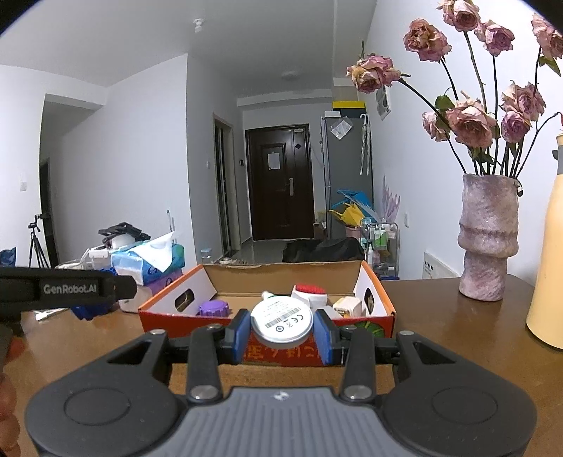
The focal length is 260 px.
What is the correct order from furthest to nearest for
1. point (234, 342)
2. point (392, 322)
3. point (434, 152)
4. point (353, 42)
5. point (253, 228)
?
point (253, 228) > point (353, 42) > point (434, 152) > point (392, 322) > point (234, 342)

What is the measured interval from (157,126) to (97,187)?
119.6 centimetres

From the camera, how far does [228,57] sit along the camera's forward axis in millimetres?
2558

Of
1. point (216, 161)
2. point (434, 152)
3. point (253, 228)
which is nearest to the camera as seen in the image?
point (434, 152)

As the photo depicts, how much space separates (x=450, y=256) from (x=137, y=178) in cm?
310.9

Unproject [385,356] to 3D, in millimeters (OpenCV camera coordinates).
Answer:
(38, 39, 88)

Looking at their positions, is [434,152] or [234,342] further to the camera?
[434,152]

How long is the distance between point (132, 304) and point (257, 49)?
3236 millimetres

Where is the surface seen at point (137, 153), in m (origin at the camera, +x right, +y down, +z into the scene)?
(-1.728, -1.195, 2.597)

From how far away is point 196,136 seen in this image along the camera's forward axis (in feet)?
9.085

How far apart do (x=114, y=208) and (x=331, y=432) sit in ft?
11.637

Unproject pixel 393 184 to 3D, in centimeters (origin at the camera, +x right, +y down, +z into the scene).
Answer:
(91.5, -57.9, 198.7)

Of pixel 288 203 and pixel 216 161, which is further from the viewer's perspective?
pixel 288 203

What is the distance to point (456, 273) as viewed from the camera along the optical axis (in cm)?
97.0

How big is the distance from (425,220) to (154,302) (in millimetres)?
1458

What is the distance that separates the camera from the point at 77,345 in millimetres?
328

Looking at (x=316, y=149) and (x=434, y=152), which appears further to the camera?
(x=316, y=149)

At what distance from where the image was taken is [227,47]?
2311mm

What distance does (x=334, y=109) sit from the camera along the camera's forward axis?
2815mm

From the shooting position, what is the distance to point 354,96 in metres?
3.123

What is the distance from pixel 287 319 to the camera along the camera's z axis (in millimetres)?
146

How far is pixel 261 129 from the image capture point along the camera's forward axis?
14.702 ft

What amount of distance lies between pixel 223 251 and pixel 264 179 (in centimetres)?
172.3
